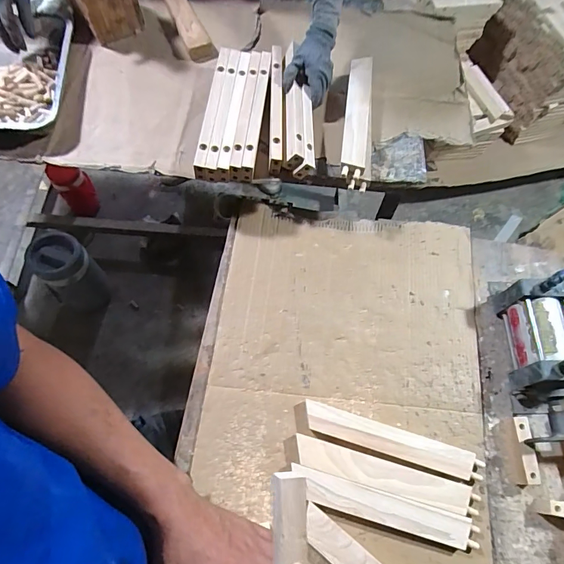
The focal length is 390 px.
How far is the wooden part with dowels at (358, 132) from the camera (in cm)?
74.8
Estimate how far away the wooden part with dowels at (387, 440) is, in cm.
63.7
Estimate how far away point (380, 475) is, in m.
0.615
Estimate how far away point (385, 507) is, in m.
0.594
